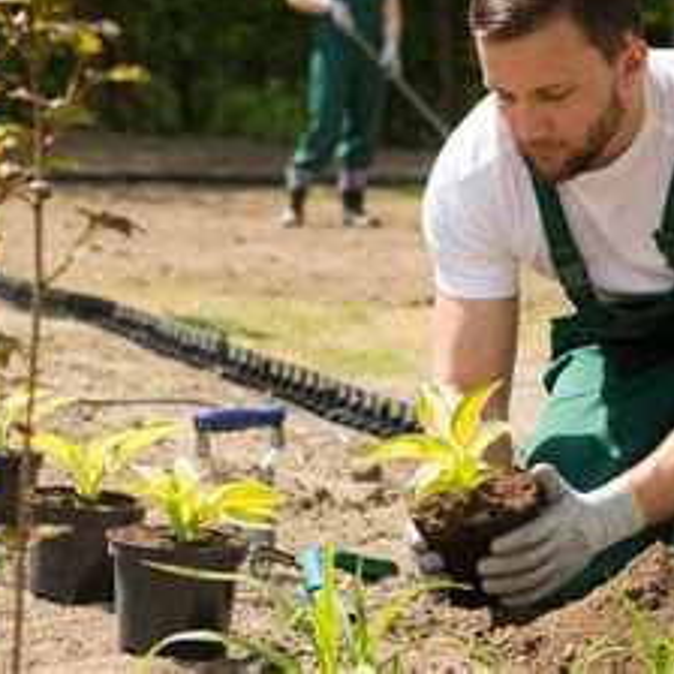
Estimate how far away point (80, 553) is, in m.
3.504
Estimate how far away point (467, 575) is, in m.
3.226
